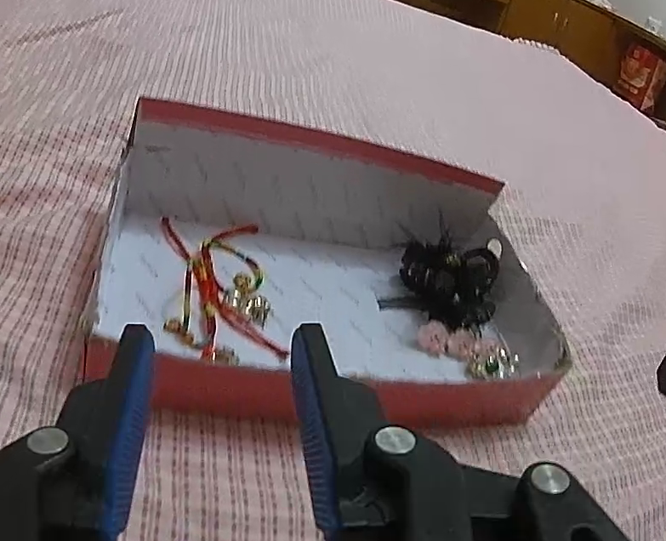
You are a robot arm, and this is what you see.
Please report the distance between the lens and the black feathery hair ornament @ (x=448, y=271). 35.4 centimeters
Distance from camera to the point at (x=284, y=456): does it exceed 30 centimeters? No
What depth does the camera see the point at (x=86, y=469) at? 6.9 centimeters
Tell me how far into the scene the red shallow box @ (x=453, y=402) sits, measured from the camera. 26.9 centimeters
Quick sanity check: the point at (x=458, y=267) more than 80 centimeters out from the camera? No
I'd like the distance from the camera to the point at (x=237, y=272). 33.1 centimeters
